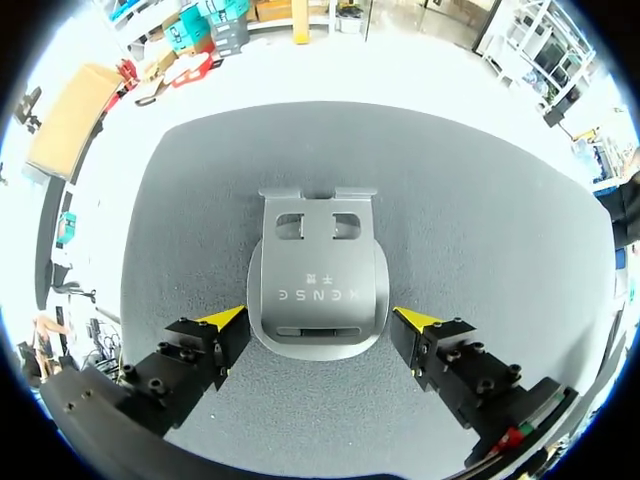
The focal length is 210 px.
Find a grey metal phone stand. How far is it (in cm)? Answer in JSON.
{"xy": [318, 285], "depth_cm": 10.1}
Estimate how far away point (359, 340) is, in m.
0.096
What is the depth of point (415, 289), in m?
0.118
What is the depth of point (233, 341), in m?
0.081
